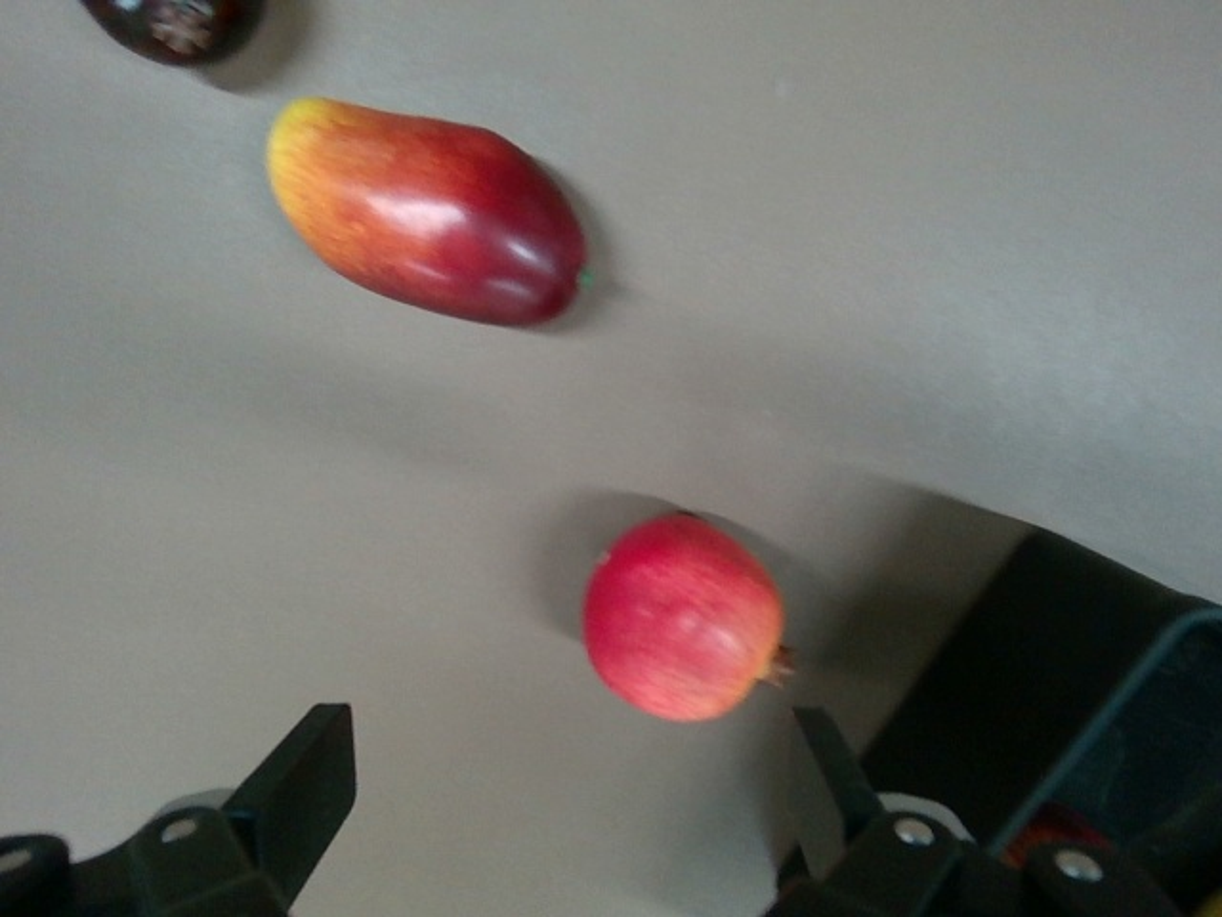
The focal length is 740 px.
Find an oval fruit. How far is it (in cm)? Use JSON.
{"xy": [430, 211], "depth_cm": 24.5}
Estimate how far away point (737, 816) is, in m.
0.366
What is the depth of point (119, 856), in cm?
10.4
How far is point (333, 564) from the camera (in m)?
0.339
